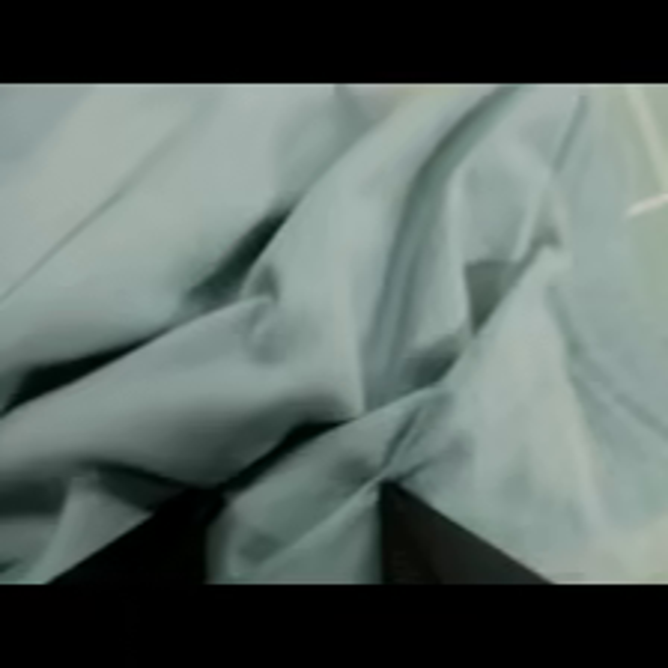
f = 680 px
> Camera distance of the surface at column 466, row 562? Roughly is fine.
The camera is 14 centimetres from the surface at column 466, row 562.
